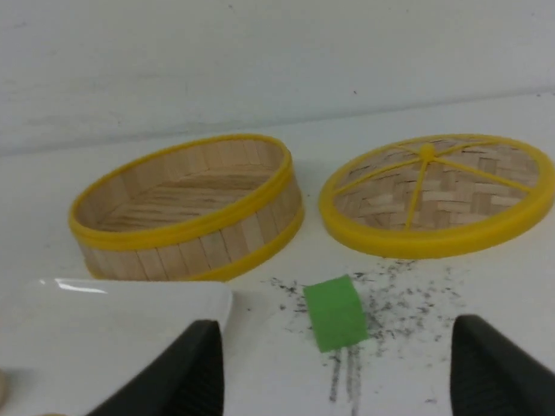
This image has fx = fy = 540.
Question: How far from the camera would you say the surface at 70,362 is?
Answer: Around 424 mm

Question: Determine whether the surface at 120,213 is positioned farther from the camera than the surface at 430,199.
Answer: Yes

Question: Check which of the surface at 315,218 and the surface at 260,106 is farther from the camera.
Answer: The surface at 260,106

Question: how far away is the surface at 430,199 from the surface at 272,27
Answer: Around 421 mm

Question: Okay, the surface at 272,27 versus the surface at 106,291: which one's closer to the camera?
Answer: The surface at 106,291

